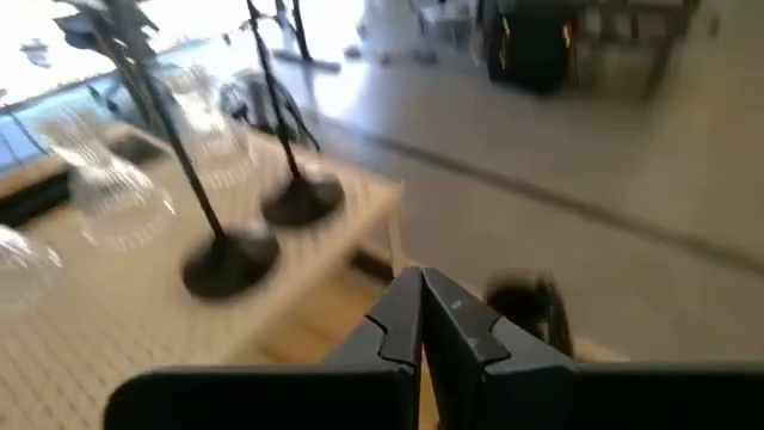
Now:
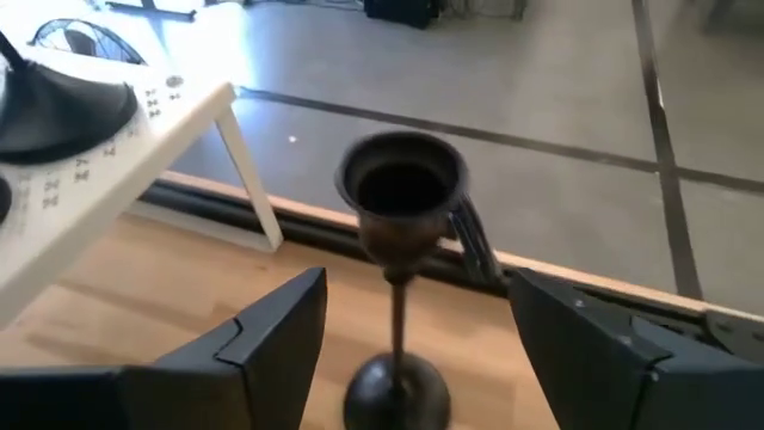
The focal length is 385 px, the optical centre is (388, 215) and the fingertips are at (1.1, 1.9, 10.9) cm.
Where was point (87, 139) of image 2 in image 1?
[319, 217]
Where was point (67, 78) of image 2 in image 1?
[315, 180]
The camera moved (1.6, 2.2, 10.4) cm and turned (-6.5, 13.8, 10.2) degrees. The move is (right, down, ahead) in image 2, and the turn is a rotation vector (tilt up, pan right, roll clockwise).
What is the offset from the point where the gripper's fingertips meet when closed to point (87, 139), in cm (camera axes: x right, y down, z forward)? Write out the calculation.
Match in image 1: (319, 217)
Lens distortion: small
Without the rotation = (319, 217) rotated by (6.5, -13.8, -10.2) degrees = (214, 194)
Disparity in x = 214 - 87 = 127 px
Pixels from centre = 214 - 388 = -174 px
Depth = (focal length · move right - pixels from centre · move ahead) / disparity = (385 · 1.6 - (-174) · 10.4) / 127 = (616 - (-1809.6)) / 127 = 2425.6 / 127 = 19.1 cm
Right of the camera ≈ -15.2 cm
Down from the camera ≈ -3.9 cm
Offset = (right, down, depth) - fingertips = (-15.2, -3.9, 19.1) - (1.1, 1.9, 10.9) = (-16.3, -5.8, 8.2) cm
Between the fingers? no
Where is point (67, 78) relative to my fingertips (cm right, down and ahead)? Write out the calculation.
Match in image 1: (315, 180)
Lens distortion: small
Without the rotation = (315, 180) rotated by (6.5, -13.8, -10.2) degrees = (201, 154)
Disparity in x = 201 - 67 = 134 px
Pixels from centre = 201 - 388 = -187 px
Depth = (focal length · move right - pixels from centre · move ahead) / disparity = (385 · 1.6 - (-187) · 10.4) / 134 = (616 - (-1944.8)) / 134 = 2560.8 / 134 = 19.1 cm
Right of the camera ≈ -16.2 cm
Down from the camera ≈ -6.9 cm
Offset = (right, down, depth) - fingertips = (-16.2, -6.9, 19.1) - (1.1, 1.9, 10.9) = (-17.3, -8.8, 8.2) cm
Between the fingers? no
